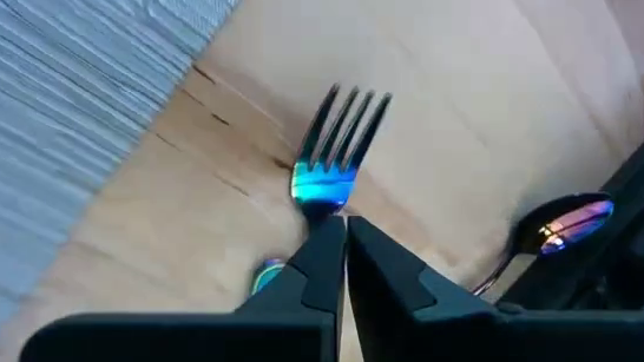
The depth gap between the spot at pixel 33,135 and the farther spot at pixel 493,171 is 0.055 m.
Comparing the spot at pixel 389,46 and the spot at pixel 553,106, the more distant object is the spot at pixel 553,106.
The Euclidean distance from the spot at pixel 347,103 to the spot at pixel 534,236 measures 0.111 m.
